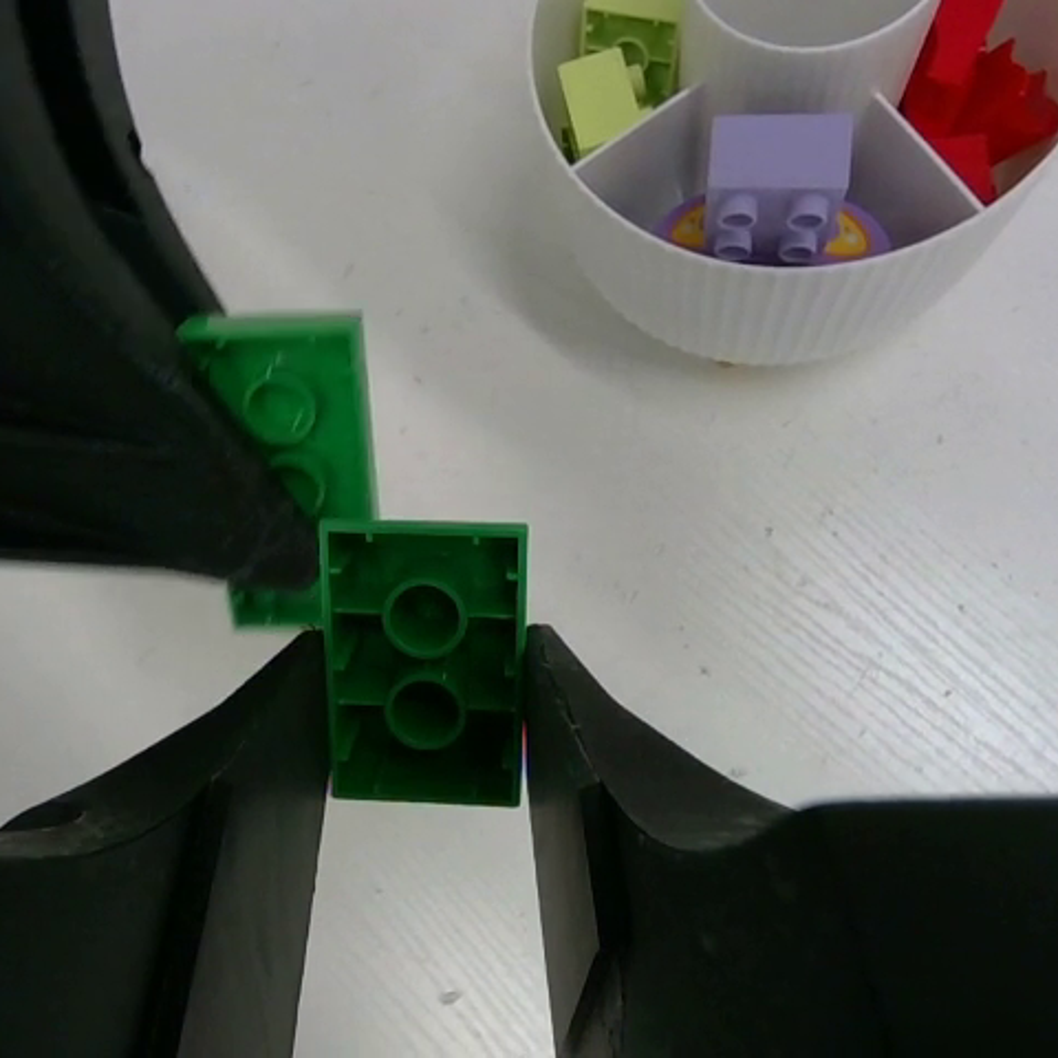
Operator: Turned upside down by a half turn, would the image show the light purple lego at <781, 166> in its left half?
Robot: yes
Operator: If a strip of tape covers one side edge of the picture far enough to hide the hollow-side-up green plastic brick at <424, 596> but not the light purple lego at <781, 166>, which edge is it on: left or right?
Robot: left
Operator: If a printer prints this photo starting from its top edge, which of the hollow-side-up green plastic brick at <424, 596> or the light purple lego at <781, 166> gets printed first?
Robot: the light purple lego
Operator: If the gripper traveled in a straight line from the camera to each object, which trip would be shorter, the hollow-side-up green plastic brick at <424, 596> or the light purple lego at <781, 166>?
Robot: the hollow-side-up green plastic brick
